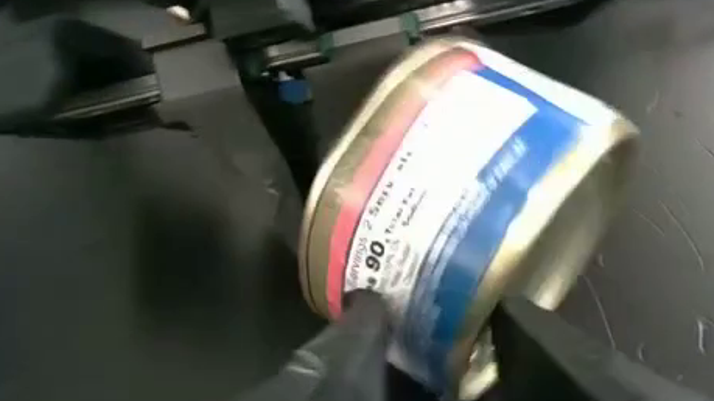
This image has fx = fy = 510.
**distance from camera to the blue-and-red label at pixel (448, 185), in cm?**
The blue-and-red label at pixel (448, 185) has a depth from the camera of 10.3 cm.

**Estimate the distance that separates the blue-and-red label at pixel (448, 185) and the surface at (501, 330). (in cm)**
The estimated distance from the surface at (501, 330) to the blue-and-red label at pixel (448, 185) is 3.1 cm.

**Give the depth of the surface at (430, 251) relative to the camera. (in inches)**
Looking through the camera, the surface at (430, 251) is about 4.0 in away.

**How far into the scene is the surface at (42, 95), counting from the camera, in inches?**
The surface at (42, 95) appears at a camera distance of 5.6 in.

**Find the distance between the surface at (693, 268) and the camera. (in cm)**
The z-distance from the camera to the surface at (693, 268) is 16.4 cm.

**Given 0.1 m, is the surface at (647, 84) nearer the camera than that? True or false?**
false

